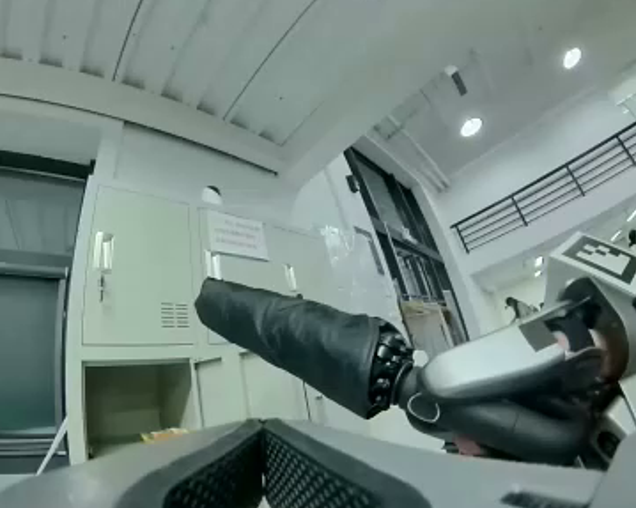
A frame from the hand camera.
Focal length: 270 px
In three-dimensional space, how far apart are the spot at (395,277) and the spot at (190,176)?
2.72 m
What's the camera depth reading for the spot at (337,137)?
1.68 m
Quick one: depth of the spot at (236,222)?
0.83 m
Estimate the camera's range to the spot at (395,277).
3.38 m
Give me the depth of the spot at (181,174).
1.31 m
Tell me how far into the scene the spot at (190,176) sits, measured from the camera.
1.35 m
